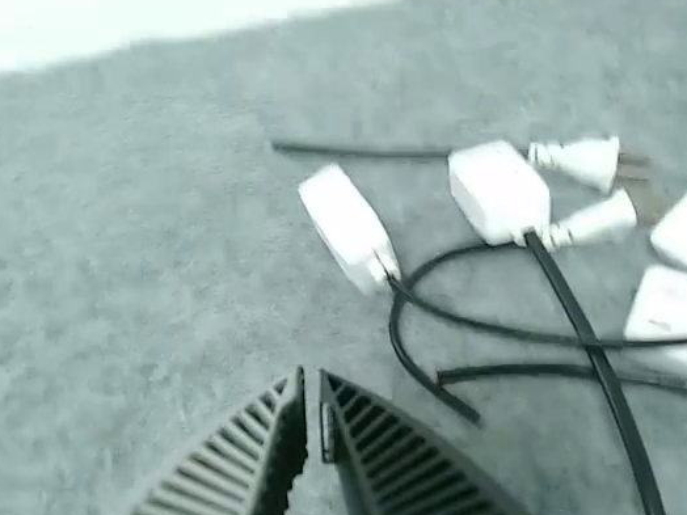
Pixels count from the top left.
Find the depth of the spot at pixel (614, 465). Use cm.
The spot at pixel (614, 465) sits about 19.4 cm away.
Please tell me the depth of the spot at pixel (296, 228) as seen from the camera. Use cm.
That's 28.5 cm.
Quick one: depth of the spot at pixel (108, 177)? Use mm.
It's roughly 326 mm from the lens.
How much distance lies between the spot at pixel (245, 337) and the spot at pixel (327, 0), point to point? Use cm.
Roughly 28.5 cm.
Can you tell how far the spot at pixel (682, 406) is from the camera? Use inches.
Looks like 8.1 in.
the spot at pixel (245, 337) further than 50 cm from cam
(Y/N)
N
